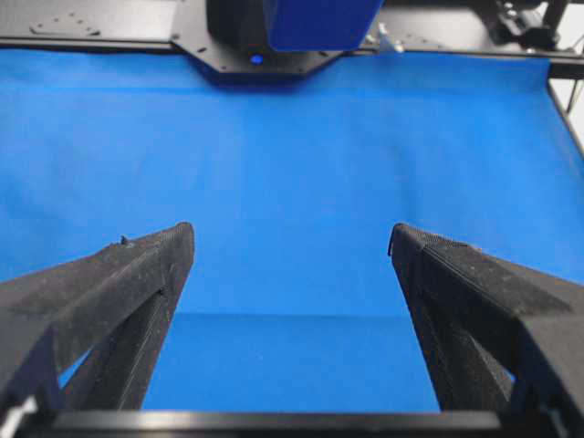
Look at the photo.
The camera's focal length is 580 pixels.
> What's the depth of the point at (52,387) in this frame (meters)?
0.092 m
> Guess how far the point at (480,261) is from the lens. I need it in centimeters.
12.1 cm
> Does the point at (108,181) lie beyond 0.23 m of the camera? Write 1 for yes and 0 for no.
1
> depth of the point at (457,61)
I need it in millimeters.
591 mm
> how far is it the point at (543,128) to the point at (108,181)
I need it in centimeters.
41.2 cm
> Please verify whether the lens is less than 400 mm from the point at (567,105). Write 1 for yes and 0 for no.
0
